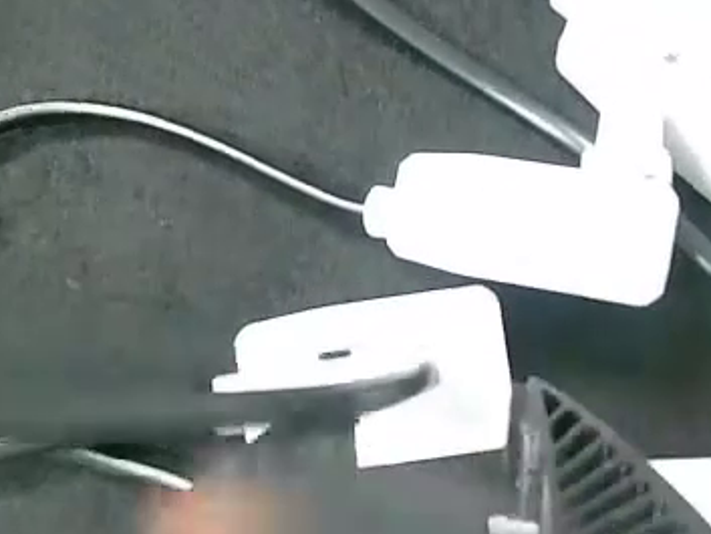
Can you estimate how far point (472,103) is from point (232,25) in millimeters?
54
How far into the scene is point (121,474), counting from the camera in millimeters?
185
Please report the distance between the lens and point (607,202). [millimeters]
164
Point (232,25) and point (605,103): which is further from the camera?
point (232,25)
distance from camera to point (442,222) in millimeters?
174
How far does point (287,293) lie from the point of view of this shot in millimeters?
187
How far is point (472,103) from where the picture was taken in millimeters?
189
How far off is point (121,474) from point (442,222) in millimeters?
81
